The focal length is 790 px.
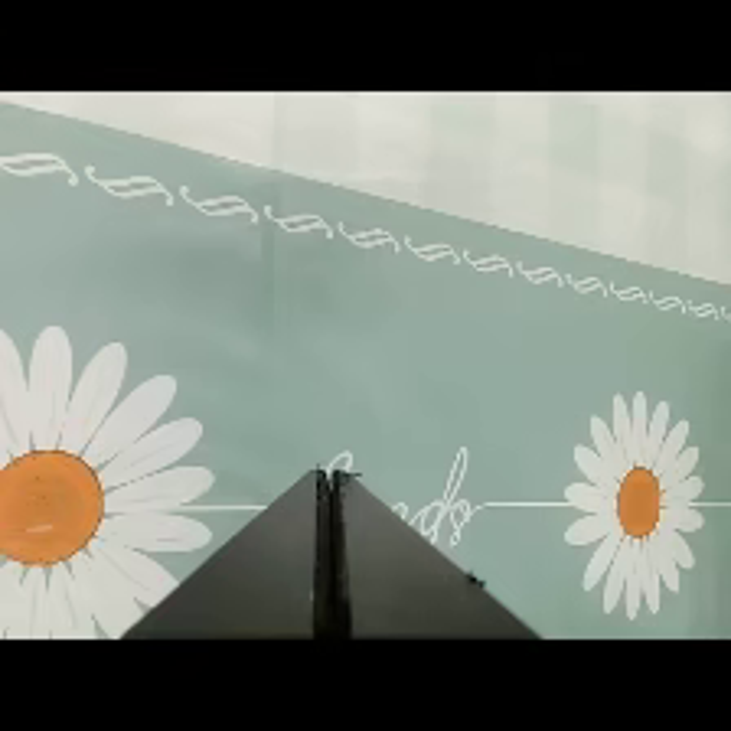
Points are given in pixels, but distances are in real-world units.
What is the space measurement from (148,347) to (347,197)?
109mm

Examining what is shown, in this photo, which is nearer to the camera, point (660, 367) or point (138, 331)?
point (138, 331)

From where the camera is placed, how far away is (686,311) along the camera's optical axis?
1.503 ft

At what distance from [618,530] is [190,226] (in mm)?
279

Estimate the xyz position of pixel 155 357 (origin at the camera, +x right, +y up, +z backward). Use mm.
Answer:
(-67, 8, -285)

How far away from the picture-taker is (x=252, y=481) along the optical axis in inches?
12.01

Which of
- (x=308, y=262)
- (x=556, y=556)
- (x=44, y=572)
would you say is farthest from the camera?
(x=556, y=556)

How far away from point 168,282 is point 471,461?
16.5 centimetres

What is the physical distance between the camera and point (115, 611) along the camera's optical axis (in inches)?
10.79

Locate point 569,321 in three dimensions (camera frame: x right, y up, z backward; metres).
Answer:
(0.118, 0.029, -0.405)

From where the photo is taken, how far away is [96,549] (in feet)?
0.889

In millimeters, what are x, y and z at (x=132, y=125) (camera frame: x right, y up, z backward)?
(-75, 91, -282)

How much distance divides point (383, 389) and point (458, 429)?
0.046 metres

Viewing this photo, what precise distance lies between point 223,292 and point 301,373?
4.6 cm

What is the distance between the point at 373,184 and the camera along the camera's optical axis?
0.339 m

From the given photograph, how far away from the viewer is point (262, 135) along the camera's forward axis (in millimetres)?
310

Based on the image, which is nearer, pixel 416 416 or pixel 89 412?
pixel 89 412

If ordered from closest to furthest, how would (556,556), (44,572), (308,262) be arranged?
(44,572)
(308,262)
(556,556)

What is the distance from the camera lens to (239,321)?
304mm

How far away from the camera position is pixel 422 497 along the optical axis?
1.149ft

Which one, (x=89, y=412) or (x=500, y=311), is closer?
(x=89, y=412)

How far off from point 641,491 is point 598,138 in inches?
7.61

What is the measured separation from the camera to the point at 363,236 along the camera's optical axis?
0.337m
